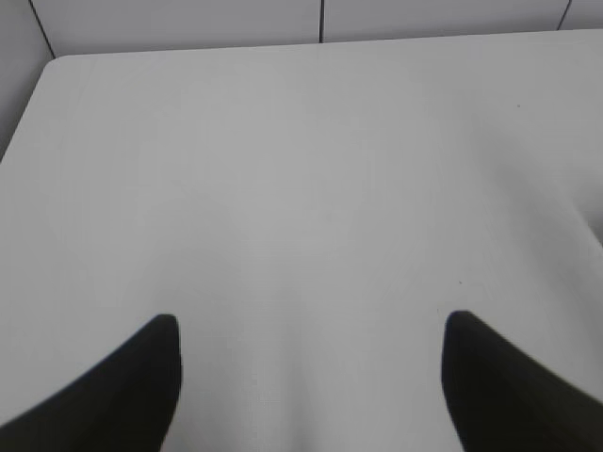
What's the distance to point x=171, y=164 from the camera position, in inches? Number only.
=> 20.4
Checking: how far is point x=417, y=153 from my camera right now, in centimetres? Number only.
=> 52.3
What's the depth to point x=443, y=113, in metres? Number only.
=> 0.572
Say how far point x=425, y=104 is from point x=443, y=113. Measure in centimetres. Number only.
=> 2.8
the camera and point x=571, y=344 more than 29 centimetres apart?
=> Yes
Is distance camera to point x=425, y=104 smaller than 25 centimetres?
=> No
